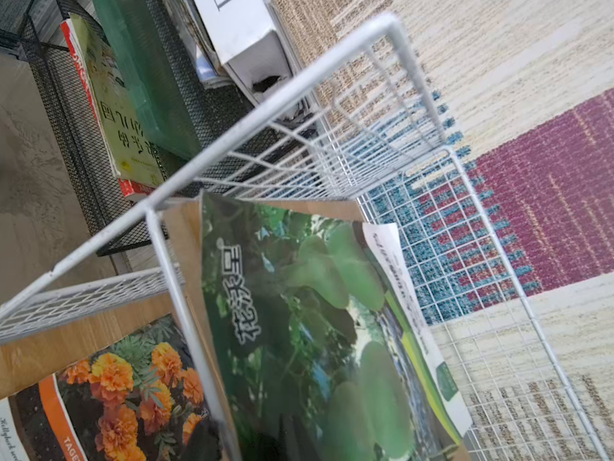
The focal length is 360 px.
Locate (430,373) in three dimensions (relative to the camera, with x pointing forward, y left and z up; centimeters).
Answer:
(22.7, -7.0, -7.8)

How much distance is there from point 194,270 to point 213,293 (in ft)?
0.03

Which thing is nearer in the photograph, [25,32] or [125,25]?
[125,25]

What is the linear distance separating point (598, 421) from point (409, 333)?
283mm

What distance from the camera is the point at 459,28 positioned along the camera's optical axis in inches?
14.96

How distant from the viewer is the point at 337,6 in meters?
0.42

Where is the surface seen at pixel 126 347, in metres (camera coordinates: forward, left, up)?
(0.242, 0.130, -0.078)

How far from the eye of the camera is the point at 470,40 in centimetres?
37.7

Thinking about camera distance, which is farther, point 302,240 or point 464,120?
point 464,120

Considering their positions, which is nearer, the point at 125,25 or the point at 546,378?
the point at 125,25

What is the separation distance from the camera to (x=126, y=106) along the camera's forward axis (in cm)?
43.0

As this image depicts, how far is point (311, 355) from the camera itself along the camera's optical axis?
0.429 feet

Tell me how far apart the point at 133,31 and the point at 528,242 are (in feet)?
1.49

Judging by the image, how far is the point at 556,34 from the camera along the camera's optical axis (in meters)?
0.35

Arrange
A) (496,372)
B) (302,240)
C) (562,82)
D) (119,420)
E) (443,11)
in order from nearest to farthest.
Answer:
(302,240), (119,420), (562,82), (443,11), (496,372)

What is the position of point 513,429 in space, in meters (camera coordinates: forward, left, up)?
(0.410, -0.206, -0.190)

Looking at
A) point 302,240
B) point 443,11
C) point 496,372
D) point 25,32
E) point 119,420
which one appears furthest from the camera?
point 25,32

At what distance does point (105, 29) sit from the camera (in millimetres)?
343

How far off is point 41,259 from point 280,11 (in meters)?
0.44

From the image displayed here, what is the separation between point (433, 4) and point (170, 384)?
0.41 m

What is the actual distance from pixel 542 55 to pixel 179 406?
1.349 ft

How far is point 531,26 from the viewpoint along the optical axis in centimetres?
35.9

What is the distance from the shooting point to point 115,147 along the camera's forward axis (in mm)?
366
